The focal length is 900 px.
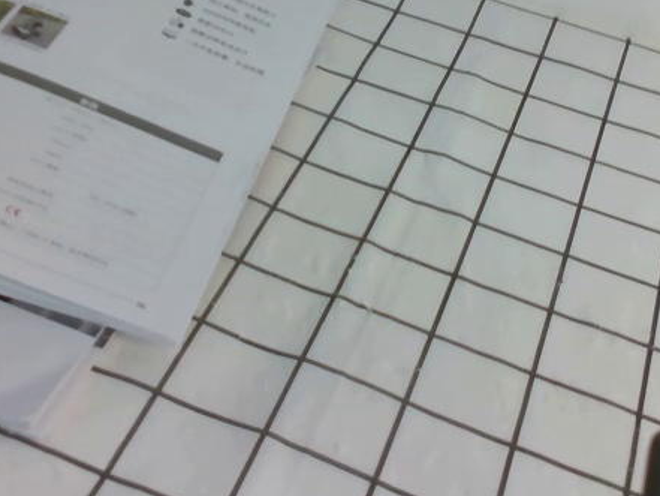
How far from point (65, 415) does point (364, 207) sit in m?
0.181

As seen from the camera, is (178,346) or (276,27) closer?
(178,346)

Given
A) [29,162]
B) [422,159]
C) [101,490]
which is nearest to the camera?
[101,490]

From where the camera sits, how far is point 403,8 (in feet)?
1.924

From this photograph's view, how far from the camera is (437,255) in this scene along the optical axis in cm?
44.8

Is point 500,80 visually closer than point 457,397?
No

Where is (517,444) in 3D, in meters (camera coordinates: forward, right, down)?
(0.382, 0.079, 0.083)

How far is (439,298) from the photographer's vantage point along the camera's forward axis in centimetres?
43.0

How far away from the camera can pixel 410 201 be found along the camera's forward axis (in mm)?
471

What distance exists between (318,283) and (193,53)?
15.8 cm

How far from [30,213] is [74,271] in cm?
3.5

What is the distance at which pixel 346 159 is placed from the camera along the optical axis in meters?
0.486

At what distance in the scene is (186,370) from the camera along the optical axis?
38.5 centimetres

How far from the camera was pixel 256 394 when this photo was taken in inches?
15.01

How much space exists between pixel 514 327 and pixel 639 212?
0.388 ft

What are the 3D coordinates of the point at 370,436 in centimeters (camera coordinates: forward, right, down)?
(37.5, 1.7, 7.8)

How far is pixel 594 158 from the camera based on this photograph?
514 mm

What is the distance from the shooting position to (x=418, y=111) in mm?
521

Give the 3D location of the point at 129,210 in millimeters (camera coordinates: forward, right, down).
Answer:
(417, -91, -17)

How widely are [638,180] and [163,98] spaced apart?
0.862ft

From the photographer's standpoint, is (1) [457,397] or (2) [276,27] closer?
(1) [457,397]

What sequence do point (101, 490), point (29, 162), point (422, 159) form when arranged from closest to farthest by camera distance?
point (101, 490) → point (29, 162) → point (422, 159)

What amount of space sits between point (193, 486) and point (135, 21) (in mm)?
268
